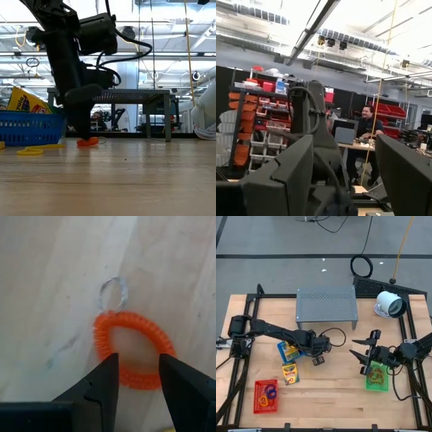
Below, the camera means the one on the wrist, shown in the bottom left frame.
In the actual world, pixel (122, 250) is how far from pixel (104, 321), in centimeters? 5 centimeters
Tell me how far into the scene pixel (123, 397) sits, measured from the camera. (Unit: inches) It's roughly 5 inches from the lens.
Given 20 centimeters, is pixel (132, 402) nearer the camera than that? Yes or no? yes
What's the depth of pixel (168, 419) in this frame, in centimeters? Its depth is about 11 centimeters.
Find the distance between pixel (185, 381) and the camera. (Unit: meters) The camera is 0.07 meters from pixel (185, 381).
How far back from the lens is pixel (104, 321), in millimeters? Roughly 118 millimeters.
